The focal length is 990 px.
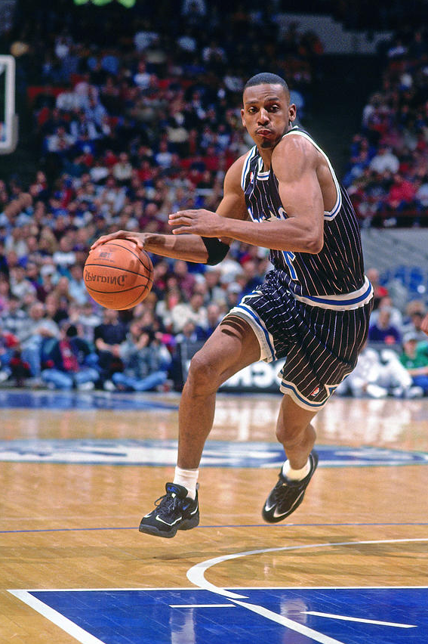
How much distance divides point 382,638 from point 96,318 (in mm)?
12871

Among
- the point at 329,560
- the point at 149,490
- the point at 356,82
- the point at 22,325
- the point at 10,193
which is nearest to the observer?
the point at 329,560

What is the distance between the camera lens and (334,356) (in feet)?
16.7

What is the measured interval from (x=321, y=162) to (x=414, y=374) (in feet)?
38.0

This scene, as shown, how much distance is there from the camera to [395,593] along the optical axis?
401 cm

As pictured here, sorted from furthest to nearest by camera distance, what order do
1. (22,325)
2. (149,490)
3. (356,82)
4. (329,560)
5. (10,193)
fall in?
(356,82)
(10,193)
(22,325)
(149,490)
(329,560)

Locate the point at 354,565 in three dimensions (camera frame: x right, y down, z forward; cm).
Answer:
(65, 112, 455)

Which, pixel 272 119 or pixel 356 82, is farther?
pixel 356 82

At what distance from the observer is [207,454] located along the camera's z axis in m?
8.67

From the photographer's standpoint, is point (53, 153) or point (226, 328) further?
point (53, 153)

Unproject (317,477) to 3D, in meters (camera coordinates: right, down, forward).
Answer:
(0.78, 1.16, 7.42)

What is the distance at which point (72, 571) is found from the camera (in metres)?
4.27

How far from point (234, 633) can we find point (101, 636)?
0.45 metres

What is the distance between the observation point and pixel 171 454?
8540 mm

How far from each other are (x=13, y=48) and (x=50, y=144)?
2.13m

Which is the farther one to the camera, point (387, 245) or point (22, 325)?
point (387, 245)

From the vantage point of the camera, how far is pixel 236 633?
3344 mm

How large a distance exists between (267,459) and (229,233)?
4298 mm

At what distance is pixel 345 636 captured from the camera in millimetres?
3341

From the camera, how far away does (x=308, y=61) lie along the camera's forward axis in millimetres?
23678

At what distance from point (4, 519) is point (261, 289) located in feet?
6.26

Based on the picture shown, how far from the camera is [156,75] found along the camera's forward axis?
2176cm

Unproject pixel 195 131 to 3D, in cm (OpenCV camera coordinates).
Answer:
(-39, -409, 2135)
